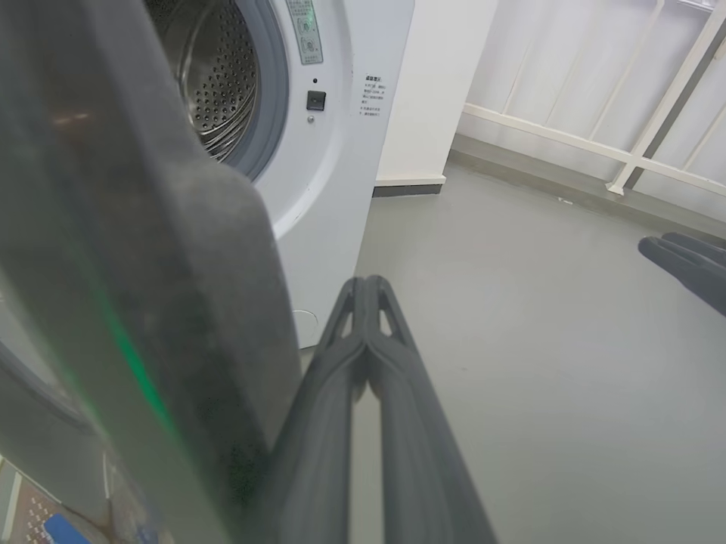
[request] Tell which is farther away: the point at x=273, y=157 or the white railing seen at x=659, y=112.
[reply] the white railing seen at x=659, y=112
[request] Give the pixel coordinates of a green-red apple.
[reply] I can't find the green-red apple in this picture.
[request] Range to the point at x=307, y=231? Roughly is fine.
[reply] 53 centimeters
